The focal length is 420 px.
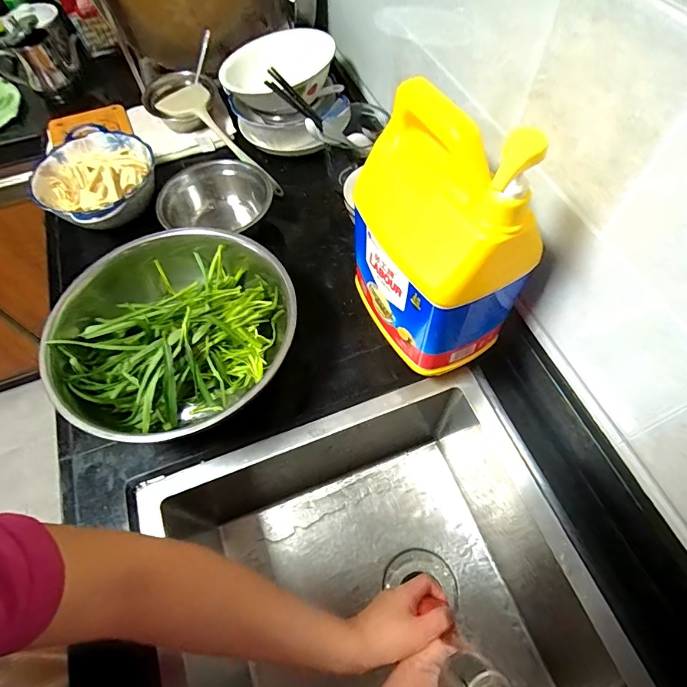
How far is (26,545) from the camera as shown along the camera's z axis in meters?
0.246

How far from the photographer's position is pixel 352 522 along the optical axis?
0.657 m

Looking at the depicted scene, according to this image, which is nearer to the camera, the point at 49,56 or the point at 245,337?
the point at 245,337

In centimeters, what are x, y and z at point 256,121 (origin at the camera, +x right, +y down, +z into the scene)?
(-15.0, -38.3, 74.1)

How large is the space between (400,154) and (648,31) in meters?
0.200

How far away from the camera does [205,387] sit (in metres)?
0.538

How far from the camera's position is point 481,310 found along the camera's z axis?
42.2cm

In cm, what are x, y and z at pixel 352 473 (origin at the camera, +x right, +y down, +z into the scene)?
(1.5, 21.6, 68.6)

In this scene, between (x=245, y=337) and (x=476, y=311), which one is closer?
(x=476, y=311)

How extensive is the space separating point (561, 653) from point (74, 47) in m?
1.396

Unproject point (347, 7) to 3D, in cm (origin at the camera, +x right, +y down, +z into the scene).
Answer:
(0.9, -60.8, 78.1)

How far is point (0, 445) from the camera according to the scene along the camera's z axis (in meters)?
1.304

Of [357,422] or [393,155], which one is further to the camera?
[357,422]

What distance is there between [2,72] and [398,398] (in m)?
1.069

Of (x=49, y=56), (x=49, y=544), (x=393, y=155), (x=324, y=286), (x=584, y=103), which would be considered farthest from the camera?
(x=49, y=56)

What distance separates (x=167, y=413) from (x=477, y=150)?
0.442m

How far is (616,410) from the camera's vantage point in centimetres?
42.1

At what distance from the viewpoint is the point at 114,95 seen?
937 mm

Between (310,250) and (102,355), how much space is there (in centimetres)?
33.6

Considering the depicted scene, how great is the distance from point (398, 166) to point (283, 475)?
0.439 metres

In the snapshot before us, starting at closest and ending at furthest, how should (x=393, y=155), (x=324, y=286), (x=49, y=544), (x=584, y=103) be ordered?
(x=49, y=544), (x=584, y=103), (x=393, y=155), (x=324, y=286)

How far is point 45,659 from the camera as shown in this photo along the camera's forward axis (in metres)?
0.496

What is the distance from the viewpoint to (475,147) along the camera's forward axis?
34.2 centimetres
